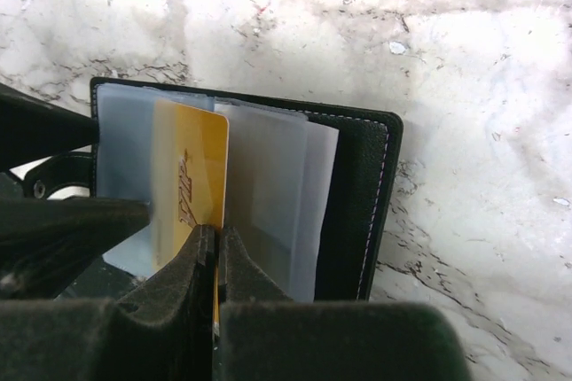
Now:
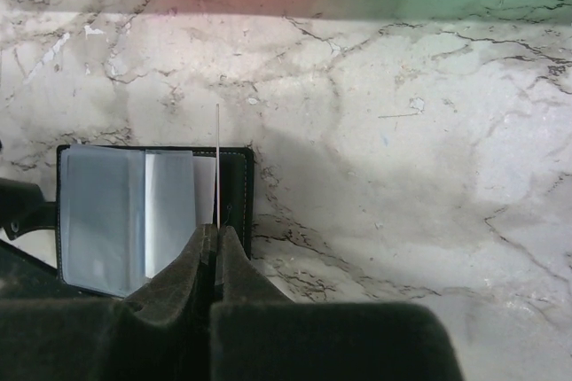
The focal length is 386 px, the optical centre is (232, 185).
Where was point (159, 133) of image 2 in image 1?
[229, 78]
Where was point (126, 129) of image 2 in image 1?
[180, 66]
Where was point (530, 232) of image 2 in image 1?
out of view
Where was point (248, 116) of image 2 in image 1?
[384, 73]
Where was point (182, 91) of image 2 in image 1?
[274, 16]
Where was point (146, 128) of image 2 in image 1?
[211, 67]
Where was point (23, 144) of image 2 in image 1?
[44, 66]
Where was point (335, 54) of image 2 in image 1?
out of view
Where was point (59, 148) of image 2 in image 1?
[93, 82]
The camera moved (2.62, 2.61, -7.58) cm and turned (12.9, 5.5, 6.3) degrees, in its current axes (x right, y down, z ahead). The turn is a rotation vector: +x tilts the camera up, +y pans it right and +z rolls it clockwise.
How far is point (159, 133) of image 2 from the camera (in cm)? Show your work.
Match in image 1: (229, 78)
Lens distortion: small
Corrected for the turn = (229, 78) rotated by (-12.9, -5.5, -6.3) degrees = (186, 170)
Shift in y = 170 - 133 = 37 px
Pixels from centre = 170 - 185 = -15 px
Depth = (focal length * move down - pixels from centre * move ahead) / shift = (386 * 2.61 - (-15) * (-7.58)) / 37 = (1007.46 - 113.7) / 37 = 893.76 / 37 = 24.2 cm
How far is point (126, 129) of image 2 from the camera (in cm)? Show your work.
Match in image 1: (180, 66)
Lens distortion: small
Corrected for the turn = (180, 66) rotated by (-12.9, -5.5, -6.3) degrees = (137, 163)
Shift in y = 163 - 129 = 34 px
Pixels from centre = 163 - 185 = -22 px
Depth = (focal length * move down - pixels from centre * move ahead) / shift = (386 * 2.61 - (-22) * (-7.58)) / 34 = (1007.46 - 166.76) / 34 = 840.7 / 34 = 24.7 cm
